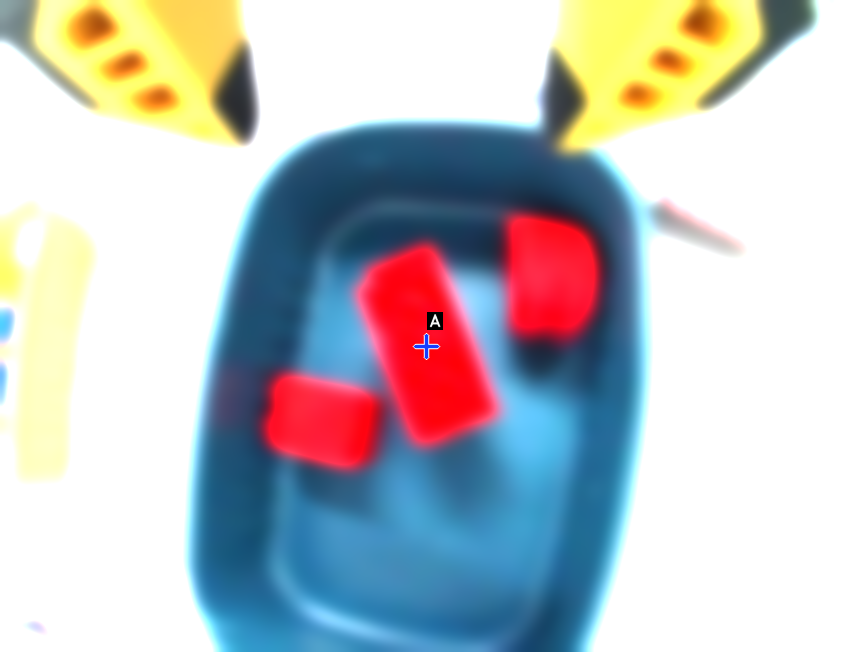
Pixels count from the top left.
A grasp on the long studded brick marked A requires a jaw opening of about 0.03 meters.
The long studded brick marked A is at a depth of 0.17 meters.
